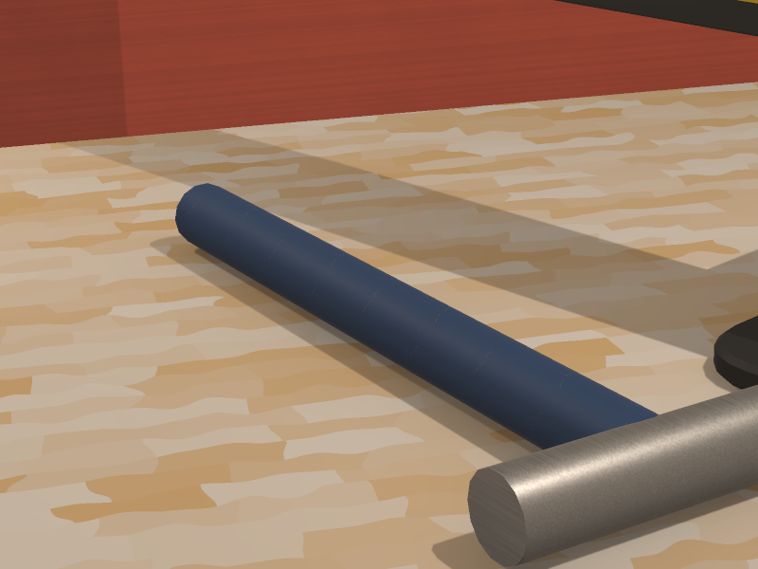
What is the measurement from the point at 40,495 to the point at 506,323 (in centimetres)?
19.1

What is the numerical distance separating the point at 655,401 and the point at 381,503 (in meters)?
0.109

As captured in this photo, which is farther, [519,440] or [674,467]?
[519,440]

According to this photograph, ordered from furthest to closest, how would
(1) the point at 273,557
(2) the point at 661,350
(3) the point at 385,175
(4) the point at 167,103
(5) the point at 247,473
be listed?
(4) the point at 167,103, (3) the point at 385,175, (2) the point at 661,350, (5) the point at 247,473, (1) the point at 273,557

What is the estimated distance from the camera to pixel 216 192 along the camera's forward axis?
0.722 meters

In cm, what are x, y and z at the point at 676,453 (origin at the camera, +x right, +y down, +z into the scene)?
(8.0, 4.6, 50.2)

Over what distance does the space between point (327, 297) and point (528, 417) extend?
116 millimetres

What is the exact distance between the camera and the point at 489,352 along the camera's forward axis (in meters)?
0.566

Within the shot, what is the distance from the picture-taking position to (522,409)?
54.6cm

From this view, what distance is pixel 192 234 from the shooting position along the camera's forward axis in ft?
2.363

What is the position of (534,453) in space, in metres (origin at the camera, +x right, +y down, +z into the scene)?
(0.041, 0.045, 0.494)

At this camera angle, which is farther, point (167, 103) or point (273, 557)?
point (167, 103)

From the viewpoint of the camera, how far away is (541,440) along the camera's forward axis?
541 millimetres

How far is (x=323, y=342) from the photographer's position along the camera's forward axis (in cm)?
64.1

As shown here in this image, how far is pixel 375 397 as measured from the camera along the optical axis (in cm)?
59.6

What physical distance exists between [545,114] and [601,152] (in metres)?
0.072

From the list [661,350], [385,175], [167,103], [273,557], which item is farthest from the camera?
[167,103]

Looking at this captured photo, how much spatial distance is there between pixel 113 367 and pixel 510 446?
0.478ft

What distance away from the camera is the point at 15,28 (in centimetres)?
92.4

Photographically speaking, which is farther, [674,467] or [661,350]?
[661,350]

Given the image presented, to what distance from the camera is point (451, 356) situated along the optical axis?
57.6 cm

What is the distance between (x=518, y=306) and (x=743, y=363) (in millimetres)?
104

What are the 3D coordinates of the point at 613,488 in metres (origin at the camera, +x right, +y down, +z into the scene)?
(0.062, 0.054, 0.490)
